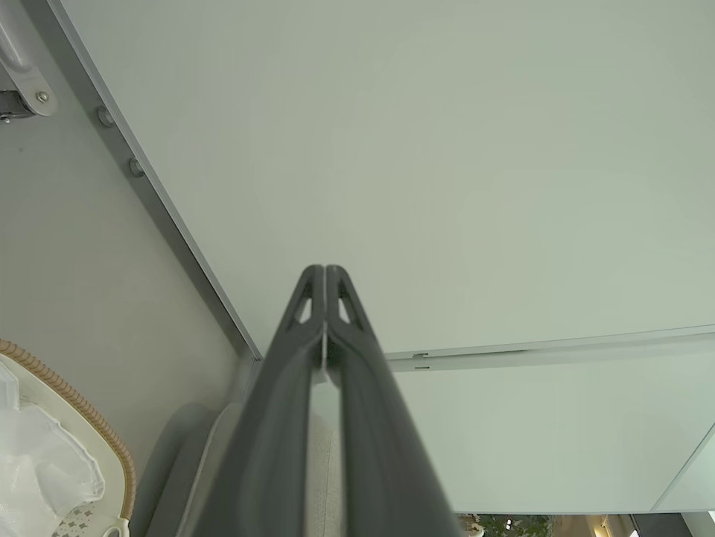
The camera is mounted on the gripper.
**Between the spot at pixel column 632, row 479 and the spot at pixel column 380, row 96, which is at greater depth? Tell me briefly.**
My answer is the spot at pixel column 632, row 479.

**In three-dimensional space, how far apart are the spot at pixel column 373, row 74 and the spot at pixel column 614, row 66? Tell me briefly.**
They're about 309 mm apart.

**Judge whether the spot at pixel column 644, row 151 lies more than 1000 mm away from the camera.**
No

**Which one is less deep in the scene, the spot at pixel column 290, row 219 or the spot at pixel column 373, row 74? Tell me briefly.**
Looks like the spot at pixel column 373, row 74.

